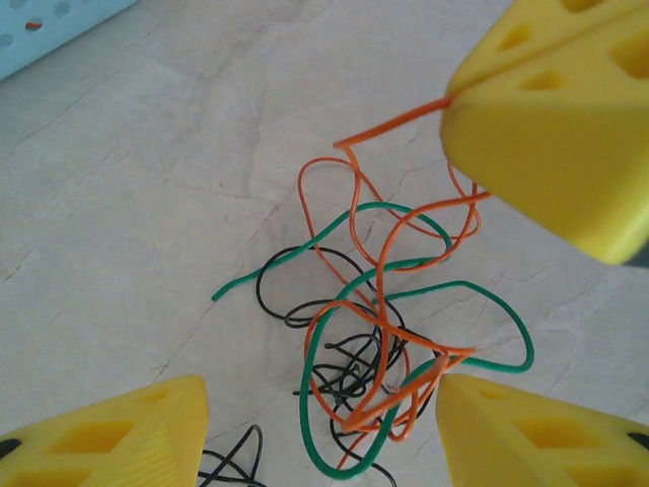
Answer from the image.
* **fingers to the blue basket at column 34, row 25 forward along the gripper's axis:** 0.14 m
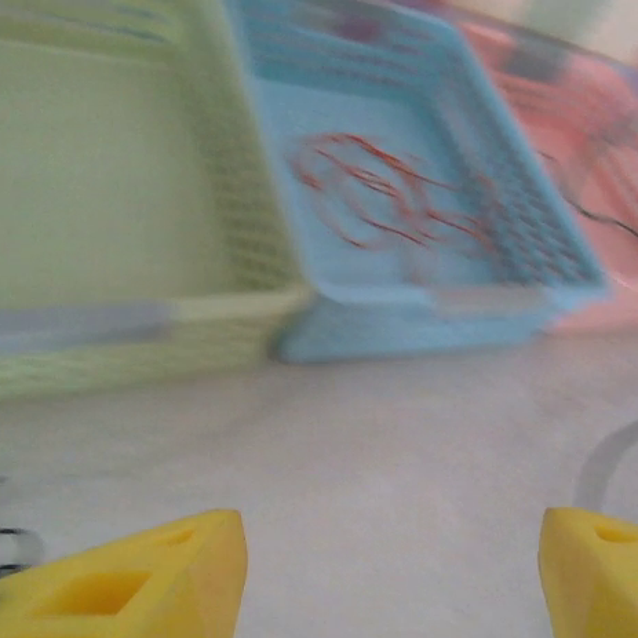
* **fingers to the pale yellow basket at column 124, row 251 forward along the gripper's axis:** 0.23 m
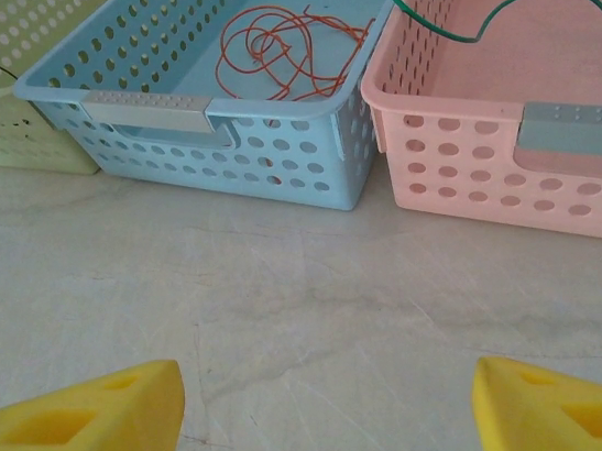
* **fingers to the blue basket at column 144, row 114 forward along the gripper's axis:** 0.14 m
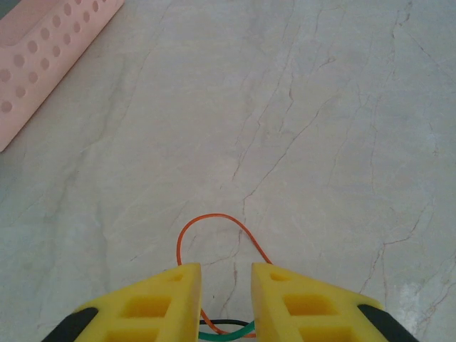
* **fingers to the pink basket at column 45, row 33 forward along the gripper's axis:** 0.16 m
